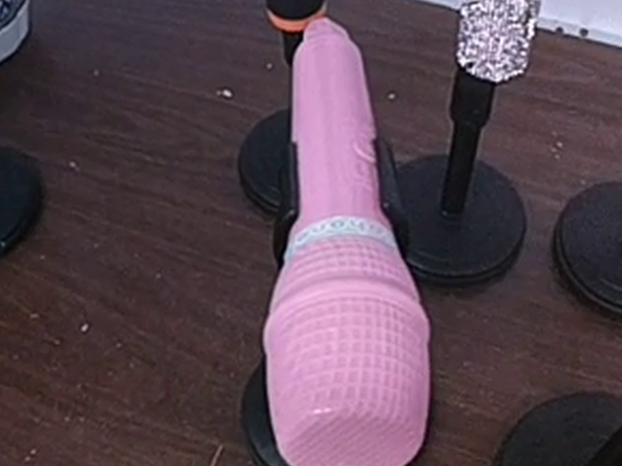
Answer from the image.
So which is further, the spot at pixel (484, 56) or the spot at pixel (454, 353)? The spot at pixel (454, 353)
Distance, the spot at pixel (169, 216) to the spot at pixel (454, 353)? Approx. 0.226 metres
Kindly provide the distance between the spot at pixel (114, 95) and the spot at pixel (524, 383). Approx. 0.407 metres
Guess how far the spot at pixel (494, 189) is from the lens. Approx. 0.512 metres
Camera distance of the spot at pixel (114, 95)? Approx. 0.605 metres
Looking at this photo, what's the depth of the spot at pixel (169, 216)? Approx. 0.527 metres
